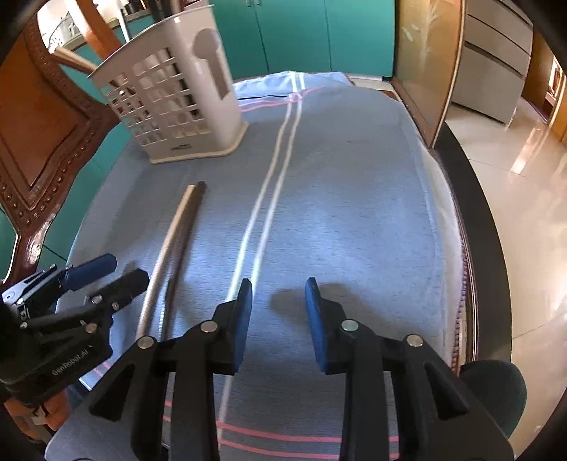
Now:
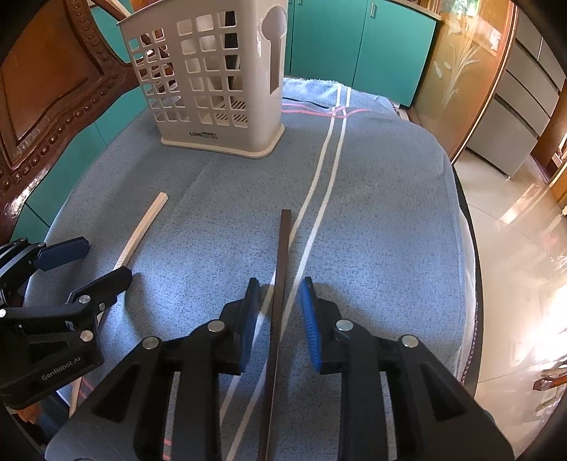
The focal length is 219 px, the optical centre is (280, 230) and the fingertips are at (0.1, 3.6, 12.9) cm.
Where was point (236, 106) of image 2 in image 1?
[197, 117]
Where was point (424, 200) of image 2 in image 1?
[378, 154]
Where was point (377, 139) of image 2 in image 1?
[328, 110]
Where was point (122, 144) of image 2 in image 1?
[119, 171]
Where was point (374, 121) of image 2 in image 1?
[326, 95]
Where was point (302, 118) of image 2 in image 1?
[263, 112]
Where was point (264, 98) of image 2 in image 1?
[216, 105]
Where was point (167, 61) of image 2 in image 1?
[136, 96]
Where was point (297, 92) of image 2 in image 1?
[258, 89]
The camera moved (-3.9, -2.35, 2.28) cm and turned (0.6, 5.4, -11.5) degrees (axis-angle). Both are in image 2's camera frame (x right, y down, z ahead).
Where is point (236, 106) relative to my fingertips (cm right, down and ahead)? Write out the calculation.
Match in image 1: (197, 117)
Lens distortion: too large to triangulate
Depth ≈ 15.1 cm
Right of the camera ≈ -3.5 cm
Down from the camera ≈ -9.8 cm
From the fingertips = (right, down, depth) − fingertips = (-3.5, -9.8, 15.1) − (0.1, 3.6, 12.9) = (-3.6, -13.4, 2.2) cm
Is that point where the fingertips would close? no
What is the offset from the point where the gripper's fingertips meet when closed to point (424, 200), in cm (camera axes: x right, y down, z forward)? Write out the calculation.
Match in image 1: (378, 154)
Lens distortion: too large to triangulate
Depth ≈ 15.3 cm
Right of the camera ≈ 12.1 cm
Down from the camera ≈ -2.5 cm
From the fingertips = (right, down, depth) − fingertips = (12.1, -2.5, 15.3) − (0.1, 3.6, 12.9) = (12.0, -6.1, 2.4) cm
Is that point where the fingertips would close? no
